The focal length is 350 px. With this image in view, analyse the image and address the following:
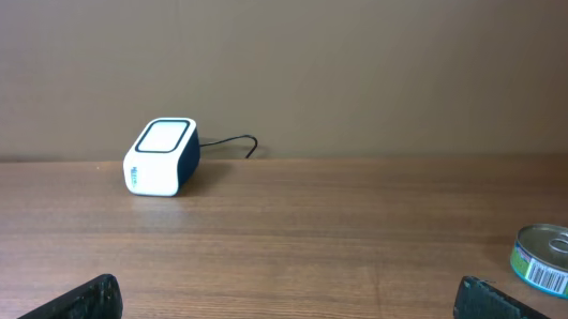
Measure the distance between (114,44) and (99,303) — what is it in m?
0.62

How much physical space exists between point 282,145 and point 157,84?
25.0 cm

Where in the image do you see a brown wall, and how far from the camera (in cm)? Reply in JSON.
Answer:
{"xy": [377, 59], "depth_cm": 57.7}

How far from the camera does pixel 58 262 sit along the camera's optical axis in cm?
40.5

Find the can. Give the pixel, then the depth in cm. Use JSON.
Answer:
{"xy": [559, 261], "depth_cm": 32.2}

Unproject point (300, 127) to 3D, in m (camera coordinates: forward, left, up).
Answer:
(0.634, -0.031, 0.057)

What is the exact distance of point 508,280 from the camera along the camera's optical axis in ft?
1.13

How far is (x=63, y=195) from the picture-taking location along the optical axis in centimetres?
55.8

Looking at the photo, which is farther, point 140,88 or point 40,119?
point 40,119

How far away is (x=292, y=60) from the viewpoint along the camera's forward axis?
58.9cm

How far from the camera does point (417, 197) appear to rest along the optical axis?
0.50 metres

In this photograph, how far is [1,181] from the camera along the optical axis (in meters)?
0.62

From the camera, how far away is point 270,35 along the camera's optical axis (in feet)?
1.89

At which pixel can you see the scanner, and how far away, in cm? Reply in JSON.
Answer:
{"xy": [161, 158], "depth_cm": 51.7}

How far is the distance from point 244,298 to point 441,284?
19.7 cm

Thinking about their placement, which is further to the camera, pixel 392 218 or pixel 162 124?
pixel 162 124

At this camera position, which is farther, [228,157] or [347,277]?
[228,157]

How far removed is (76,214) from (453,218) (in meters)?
0.52

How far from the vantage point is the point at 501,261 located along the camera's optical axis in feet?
1.21

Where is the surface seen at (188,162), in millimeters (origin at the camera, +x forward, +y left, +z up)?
(553, 152, -4)
